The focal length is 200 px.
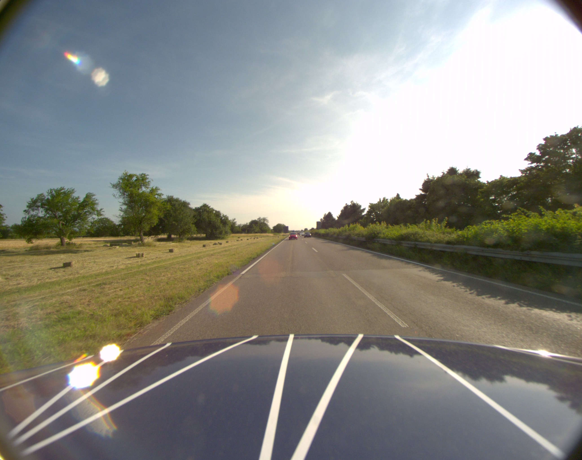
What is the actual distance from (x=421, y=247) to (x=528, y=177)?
69.6 ft

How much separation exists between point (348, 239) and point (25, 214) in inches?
1541

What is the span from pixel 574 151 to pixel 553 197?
4362 millimetres

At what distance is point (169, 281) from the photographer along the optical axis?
818cm

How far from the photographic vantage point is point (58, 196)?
1019 inches

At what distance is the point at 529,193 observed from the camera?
21.4 meters

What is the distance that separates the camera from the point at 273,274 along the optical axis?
8.19m

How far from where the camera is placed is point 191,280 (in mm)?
7562

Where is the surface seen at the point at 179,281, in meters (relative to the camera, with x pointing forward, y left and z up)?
(7.54, 4.14, -1.83)

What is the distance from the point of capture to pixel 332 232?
3622 centimetres

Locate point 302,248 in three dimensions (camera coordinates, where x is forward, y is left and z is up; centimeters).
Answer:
(1978, -97, -154)

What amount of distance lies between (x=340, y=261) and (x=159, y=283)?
27.0 ft

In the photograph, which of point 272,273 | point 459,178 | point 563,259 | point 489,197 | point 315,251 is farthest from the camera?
point 459,178

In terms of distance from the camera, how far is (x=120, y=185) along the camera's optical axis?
81.3 feet

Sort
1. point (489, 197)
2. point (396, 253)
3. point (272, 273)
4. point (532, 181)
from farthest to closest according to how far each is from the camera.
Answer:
point (489, 197), point (532, 181), point (396, 253), point (272, 273)

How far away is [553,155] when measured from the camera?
19.1 meters

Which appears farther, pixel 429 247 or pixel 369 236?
pixel 369 236

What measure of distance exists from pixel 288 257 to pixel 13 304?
11.0 m

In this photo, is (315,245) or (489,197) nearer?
(315,245)

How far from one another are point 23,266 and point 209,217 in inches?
1736

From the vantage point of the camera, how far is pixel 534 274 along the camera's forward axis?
536 cm

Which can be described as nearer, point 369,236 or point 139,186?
point 369,236

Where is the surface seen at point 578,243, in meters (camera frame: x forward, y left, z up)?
(4.83, -6.77, -0.26)
